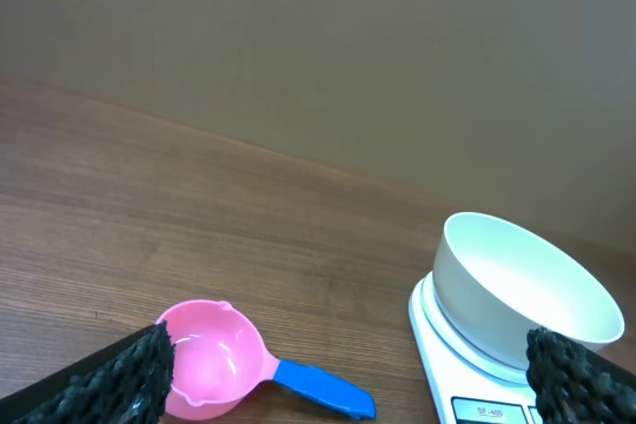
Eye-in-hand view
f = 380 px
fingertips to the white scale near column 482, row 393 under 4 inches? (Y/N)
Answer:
N
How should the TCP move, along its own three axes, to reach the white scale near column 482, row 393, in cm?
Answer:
right by 9.9 centimeters, down by 19.1 centimeters, forward by 13.8 centimeters
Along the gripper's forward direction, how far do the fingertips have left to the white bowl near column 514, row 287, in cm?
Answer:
26.1 centimeters
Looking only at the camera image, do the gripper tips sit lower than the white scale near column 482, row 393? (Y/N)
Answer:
N
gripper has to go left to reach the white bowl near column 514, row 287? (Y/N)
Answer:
N
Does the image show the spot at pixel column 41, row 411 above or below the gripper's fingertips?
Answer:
below
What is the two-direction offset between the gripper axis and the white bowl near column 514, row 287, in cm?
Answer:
right by 16.7 centimeters, down by 17.9 centimeters
